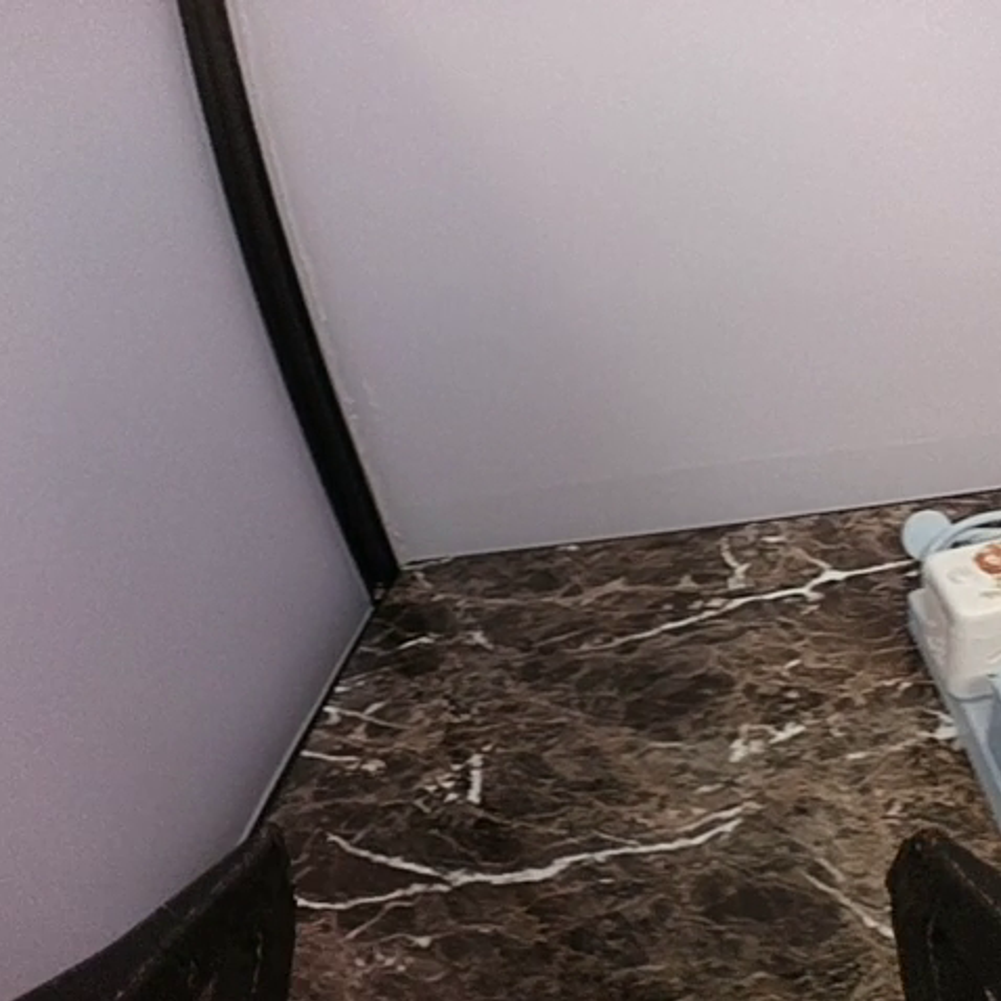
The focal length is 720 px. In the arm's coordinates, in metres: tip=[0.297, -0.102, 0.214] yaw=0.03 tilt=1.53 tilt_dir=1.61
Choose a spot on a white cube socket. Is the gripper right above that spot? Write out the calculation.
White cube socket: at (991, 606)
Going straight down, the gripper lands: below the picture
Error right in the picture ~ 0.165 m
Error up in the picture ~ 0.184 m
Picture right, in the arm's axes = (cos(yaw), sin(yaw)) = (cos(0.03), sin(0.03)) = (1.000, 0.030)
Picture up, in the arm's axes = (-sin(yaw), cos(yaw)) = (-0.030, 1.000)
Move = error right * picture right + error up * picture up = 0.165 * (1.000, 0.030) + 0.184 * (-0.030, 1.000) = (0.159, 0.189) m
New position = tip + move = (0.297, -0.102) + (0.159, 0.189) = (0.456, 0.087) m
Distance to move = sqrt(0.159**2 + 0.189**2) = 0.247 m
Lined up (within 0.02 m)? 0.247 >= 0.02, so no
